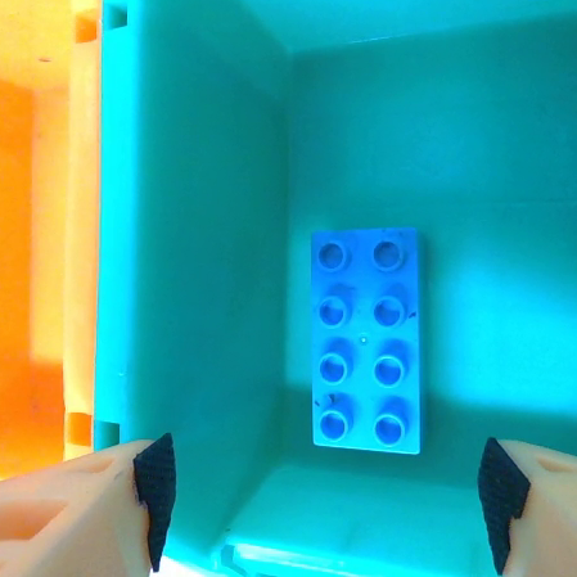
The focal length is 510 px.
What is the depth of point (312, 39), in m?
0.167
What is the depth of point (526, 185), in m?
0.150
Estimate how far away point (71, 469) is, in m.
0.077
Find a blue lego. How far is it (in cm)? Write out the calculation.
Position in the image: (366, 409)
Edge pixels: (365, 230), (367, 449)
Apparent span = √((367 - 365)² + (449 - 230)²) = 219 px
Actual span ≈ 6.1 cm
Depth = focal length · actual span / apparent span = 510 · 6.1 / 219 = 14.2 cm
